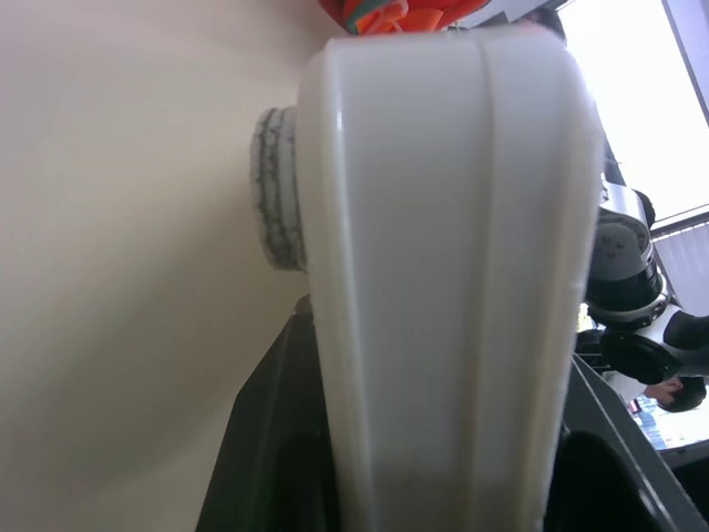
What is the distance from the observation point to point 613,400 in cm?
6.9

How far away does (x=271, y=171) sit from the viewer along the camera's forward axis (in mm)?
61

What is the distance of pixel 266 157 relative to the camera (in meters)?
0.06

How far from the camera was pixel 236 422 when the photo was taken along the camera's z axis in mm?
62

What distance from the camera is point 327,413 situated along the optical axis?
0.06 metres

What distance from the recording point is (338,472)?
0.06 meters

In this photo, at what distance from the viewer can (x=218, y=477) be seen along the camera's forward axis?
2.26 inches

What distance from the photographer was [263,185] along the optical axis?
0.06m

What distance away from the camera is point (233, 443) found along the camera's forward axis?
0.06 metres
